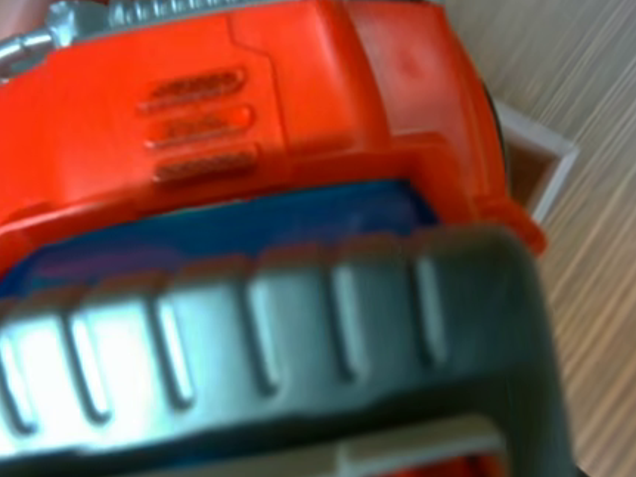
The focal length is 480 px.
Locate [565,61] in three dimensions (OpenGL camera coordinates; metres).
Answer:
(0.120, 0.086, -0.233)

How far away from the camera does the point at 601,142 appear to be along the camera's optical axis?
23.3 cm

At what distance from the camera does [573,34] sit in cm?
23.3

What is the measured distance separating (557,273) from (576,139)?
66mm

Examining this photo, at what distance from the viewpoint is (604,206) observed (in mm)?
234

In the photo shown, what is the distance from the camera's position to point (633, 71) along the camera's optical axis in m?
0.231

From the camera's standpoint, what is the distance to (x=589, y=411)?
9.37 inches

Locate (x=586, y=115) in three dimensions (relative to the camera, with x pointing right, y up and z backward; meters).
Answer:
(0.131, 0.059, -0.233)

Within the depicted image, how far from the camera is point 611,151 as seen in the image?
0.233 metres

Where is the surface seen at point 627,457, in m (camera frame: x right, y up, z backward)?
(0.157, -0.110, -0.237)

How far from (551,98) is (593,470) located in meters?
0.188

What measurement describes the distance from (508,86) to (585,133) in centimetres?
4.4

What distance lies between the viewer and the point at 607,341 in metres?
0.236

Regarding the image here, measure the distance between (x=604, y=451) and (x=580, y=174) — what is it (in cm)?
14.0

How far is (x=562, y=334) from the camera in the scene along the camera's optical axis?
238 mm

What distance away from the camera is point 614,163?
9.17 inches

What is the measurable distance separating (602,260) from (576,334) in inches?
1.53
